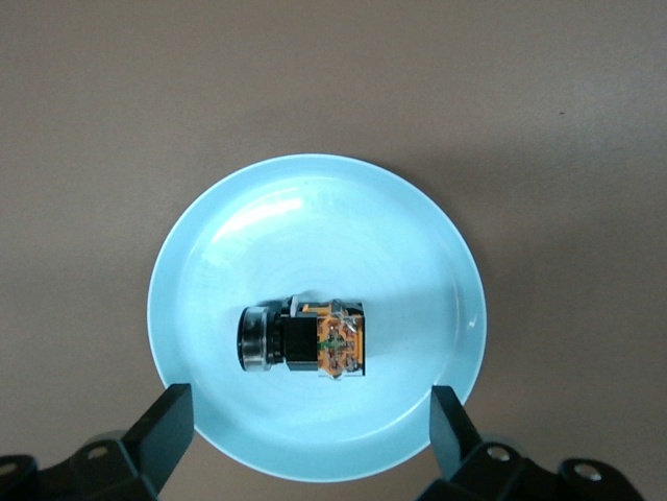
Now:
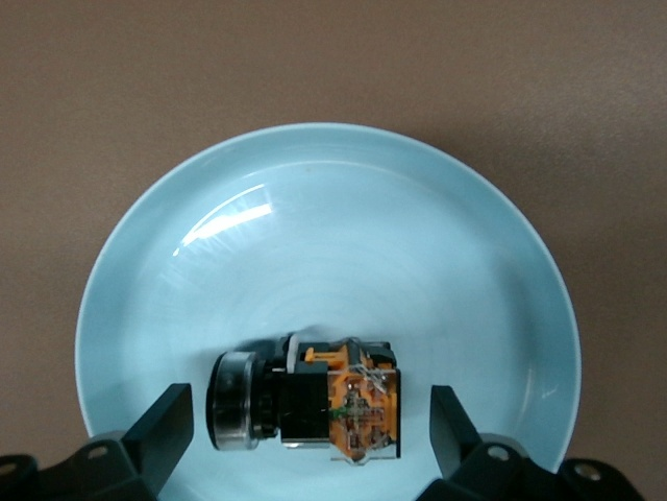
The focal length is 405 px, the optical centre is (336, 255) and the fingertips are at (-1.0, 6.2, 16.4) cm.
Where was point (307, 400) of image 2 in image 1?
[303, 337]
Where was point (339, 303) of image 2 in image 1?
[327, 275]
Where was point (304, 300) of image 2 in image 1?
[303, 272]
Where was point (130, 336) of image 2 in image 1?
[182, 297]
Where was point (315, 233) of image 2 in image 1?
[310, 226]
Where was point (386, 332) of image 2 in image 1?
[359, 295]
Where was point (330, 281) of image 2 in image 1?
[321, 260]
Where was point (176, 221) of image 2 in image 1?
[215, 218]
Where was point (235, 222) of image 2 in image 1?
[255, 219]
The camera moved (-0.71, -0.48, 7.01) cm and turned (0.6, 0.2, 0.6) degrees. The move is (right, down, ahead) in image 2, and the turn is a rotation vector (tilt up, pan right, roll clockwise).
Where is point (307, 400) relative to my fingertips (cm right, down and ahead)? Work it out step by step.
Match in image 1: (303, 337)
Lens distortion: small
With the camera's turn undone = (303, 337) rotated by (-0.6, -0.2, -0.6) degrees = (302, 342)
Parallax in y = 342 - 400 = -58 px
Pixels from centre = 342 - 255 = 87 px
Depth = (focal length × move down - pixels from centre × move ahead) / parallax = (405 × (-0.48) - 87 × 7.01) / (-58) = (-194.4 - 609.87) / (-58) = -804.27 / (-58) = 13.9 cm
Right of the camera = (x - centre x) × depth / focal length = (307 - 336) × 13.9 / 405 = -1.0 cm
Down from the camera = (y - centre y) × depth / focal length = (400 - 255) × 13.9 / 405 = 5.0 cm
Offset = (right, down, depth) - fingertips = (-1.0, 5.0, 13.9) - (-1.0, 6.2, 16.4) = (0.0, -1.2, -2.5) cm
Between the fingers? maybe
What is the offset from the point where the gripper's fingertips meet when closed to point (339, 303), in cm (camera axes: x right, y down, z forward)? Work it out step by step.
Match in image 1: (327, 275)
Lens distortion: small, but there's too little parallax to triangulate reliably
Estimated depth ≈ 15.5 cm
Right of the camera = (x - centre x) × depth / focal length = (339 - 336) × 15.5 / 405 = 0.1 cm
Down from the camera = (y - centre y) × depth / focal length = (303 - 255) × 15.5 / 405 = 1.8 cm
Offset = (right, down, depth) - fingertips = (0.1, 1.8, 15.5) - (-1.0, 6.2, 16.4) = (1.1, -4.4, -0.9) cm
Between the fingers? no
